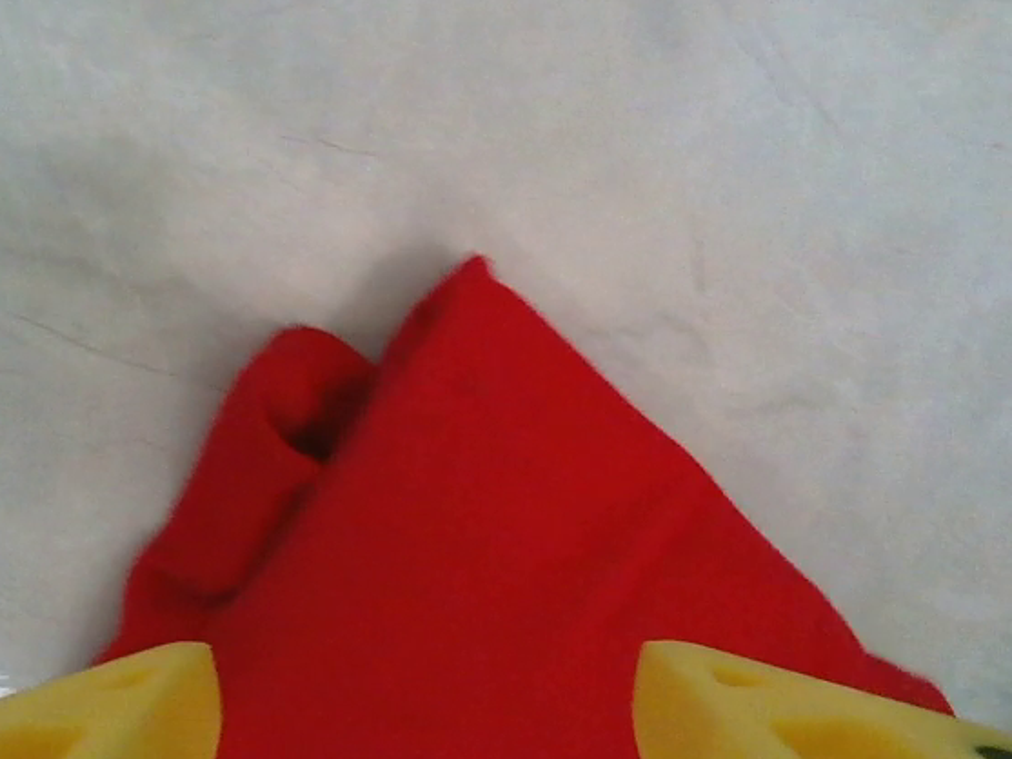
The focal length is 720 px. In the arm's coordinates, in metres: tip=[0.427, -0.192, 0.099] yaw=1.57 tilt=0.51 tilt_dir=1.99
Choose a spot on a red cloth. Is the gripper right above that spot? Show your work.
Red cloth: at (427, 551)
Going straight down, the gripper lands at: (281, 510)
Gap right in the image ≈ 0.033 m
Gap up in the image ≈ -0.016 m
Image right, in the arm's axes = (cos(yaw), sin(yaw)) = (cos(1.57), sin(1.57)) = (0.001, 1.000)
Image up, in the arm's axes = (-sin(yaw), cos(yaw)) = (-1.000, 0.001)
Move = gap right * image right + gap up * image up = 0.033 * (0.001, 1.000) + (-0.016) * (-1.000, 0.001) = (0.016, 0.033) m
Goal = tip + move = (0.427, -0.192) + (0.016, 0.033) = (0.443, -0.159) m
Distance to move = sqrt(0.016^2 + 0.033^2) = 0.037 m
Lined up (within 0.02 m)? 0.037 >= 0.02, so no
